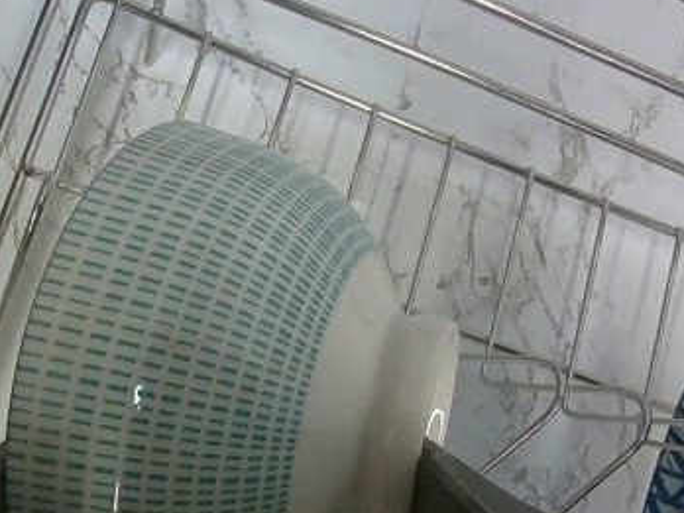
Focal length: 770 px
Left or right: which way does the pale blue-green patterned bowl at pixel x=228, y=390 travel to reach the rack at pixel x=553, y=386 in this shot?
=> Right.
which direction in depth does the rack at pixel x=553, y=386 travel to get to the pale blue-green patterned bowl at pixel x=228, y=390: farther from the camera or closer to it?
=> Closer.
